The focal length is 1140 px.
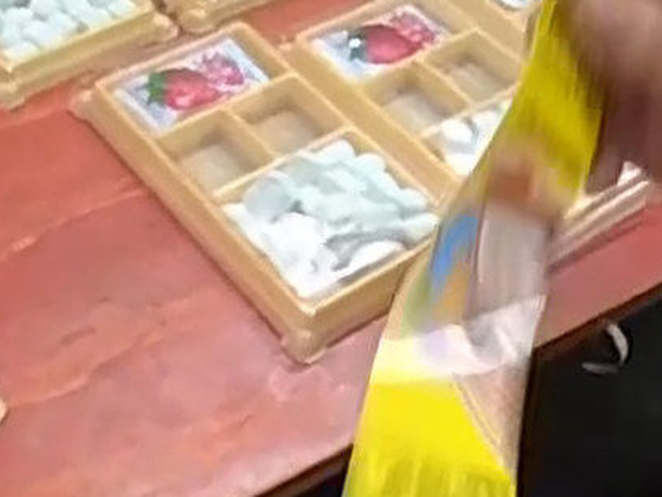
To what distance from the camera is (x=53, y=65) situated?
0.42 metres

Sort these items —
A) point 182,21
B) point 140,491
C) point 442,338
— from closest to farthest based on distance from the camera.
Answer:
1. point 442,338
2. point 140,491
3. point 182,21

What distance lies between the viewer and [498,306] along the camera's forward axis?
0.29m

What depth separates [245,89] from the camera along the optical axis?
41.5 centimetres

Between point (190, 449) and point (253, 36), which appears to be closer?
point (190, 449)

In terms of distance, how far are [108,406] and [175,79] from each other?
13.2 centimetres

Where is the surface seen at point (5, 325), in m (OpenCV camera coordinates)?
(-0.102, 0.024, 0.354)

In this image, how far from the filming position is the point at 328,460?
1.106ft

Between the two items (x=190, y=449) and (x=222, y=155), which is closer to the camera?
(x=190, y=449)

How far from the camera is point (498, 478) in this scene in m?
0.27

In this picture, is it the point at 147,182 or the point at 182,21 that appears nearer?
the point at 147,182

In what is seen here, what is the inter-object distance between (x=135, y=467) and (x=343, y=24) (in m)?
0.20

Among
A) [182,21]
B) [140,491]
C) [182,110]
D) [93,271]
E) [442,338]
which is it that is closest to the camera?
[442,338]

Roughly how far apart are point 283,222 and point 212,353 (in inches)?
2.02

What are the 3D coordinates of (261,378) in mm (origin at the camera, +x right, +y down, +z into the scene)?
(-21, 40, 352)

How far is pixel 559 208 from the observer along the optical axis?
0.29 metres

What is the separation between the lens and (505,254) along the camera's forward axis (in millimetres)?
286

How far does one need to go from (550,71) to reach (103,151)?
0.18 metres

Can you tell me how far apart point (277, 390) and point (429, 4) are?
19.3 cm

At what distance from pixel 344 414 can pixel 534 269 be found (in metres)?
0.09

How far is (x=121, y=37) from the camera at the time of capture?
16.90 inches

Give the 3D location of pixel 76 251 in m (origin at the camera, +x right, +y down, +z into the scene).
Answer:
(-0.084, 0.001, 0.373)

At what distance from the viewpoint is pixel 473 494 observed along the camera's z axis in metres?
0.26
